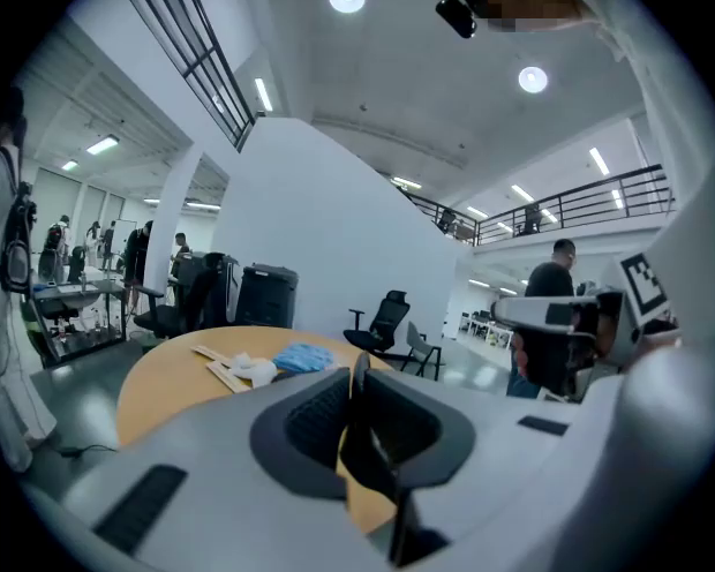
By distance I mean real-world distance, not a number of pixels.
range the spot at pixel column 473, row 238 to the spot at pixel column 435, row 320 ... 3.23 metres
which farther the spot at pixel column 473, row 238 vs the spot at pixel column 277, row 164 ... the spot at pixel column 473, row 238
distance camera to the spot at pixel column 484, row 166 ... 3.96 metres
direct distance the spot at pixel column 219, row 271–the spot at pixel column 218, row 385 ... 1.24 metres
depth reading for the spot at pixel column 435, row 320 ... 2.61 metres
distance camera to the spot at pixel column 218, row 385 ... 0.37 metres
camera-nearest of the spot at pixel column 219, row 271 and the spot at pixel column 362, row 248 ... the spot at pixel column 219, row 271
